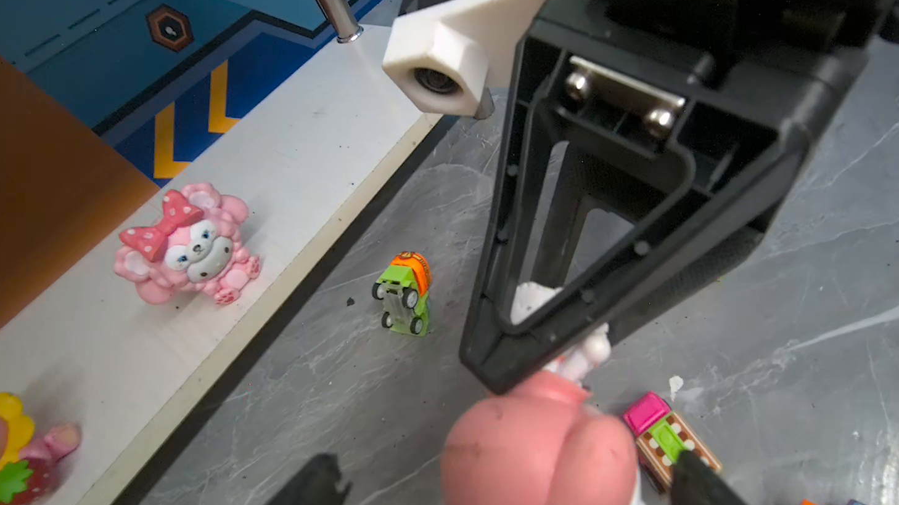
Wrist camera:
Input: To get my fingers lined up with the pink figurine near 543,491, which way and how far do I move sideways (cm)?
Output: right by 0.8 cm
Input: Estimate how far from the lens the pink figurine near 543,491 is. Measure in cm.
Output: 7.9 cm
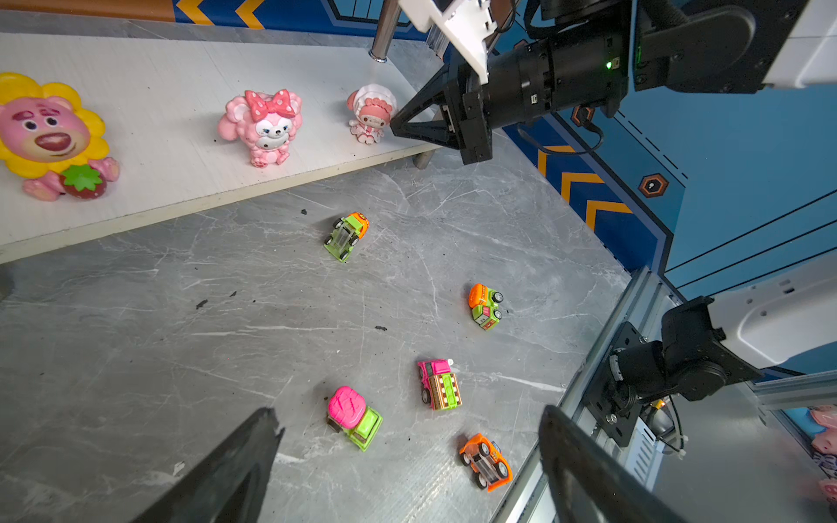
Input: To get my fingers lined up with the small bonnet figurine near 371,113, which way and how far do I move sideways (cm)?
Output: left by 3.6 cm
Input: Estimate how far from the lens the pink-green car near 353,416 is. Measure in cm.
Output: 24.0 cm
